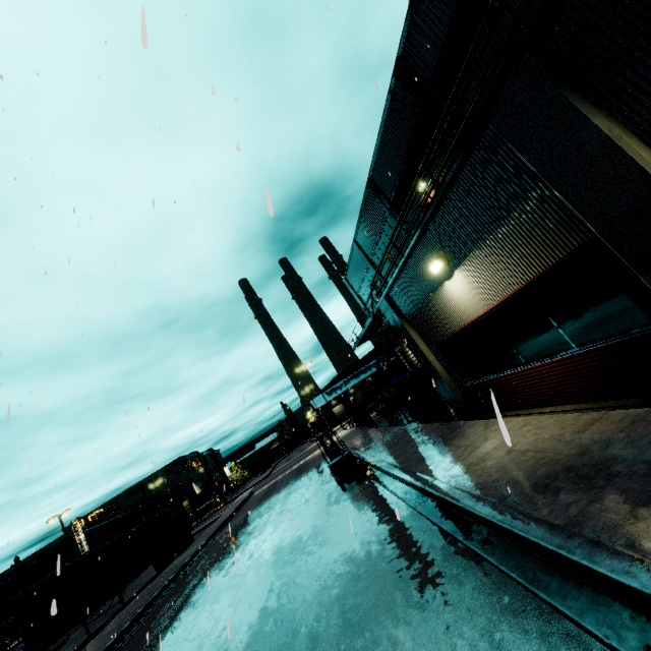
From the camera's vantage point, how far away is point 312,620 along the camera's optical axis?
5.53 m

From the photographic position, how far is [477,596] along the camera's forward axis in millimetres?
3846

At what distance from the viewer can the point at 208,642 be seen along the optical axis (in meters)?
7.35

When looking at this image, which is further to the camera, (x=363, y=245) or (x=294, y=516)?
(x=363, y=245)

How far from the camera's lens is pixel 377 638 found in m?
4.21

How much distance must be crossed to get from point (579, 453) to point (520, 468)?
0.95 meters

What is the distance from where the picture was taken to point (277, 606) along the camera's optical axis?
6879 millimetres

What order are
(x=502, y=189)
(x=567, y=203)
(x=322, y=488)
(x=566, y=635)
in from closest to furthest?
1. (x=566, y=635)
2. (x=567, y=203)
3. (x=502, y=189)
4. (x=322, y=488)

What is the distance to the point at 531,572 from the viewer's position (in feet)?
11.8

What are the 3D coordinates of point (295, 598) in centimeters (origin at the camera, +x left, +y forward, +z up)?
(62, 671, -563)

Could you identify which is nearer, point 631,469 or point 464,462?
point 631,469

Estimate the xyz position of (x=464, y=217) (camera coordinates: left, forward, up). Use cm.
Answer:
(-290, 680, 226)

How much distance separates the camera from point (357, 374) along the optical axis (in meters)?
75.8

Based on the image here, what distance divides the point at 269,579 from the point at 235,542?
986 centimetres

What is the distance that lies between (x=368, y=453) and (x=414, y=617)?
11.8 metres

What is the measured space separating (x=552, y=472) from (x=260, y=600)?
283 inches

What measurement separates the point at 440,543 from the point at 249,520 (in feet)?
64.6

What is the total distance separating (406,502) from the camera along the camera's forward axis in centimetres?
768

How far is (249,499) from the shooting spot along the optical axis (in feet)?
119

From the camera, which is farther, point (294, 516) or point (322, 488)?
point (322, 488)

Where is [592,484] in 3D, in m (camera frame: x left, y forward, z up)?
(-3.27, 3.98, -1.95)

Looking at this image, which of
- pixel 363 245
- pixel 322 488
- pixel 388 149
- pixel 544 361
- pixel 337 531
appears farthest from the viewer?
pixel 363 245

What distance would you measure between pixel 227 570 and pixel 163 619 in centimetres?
241
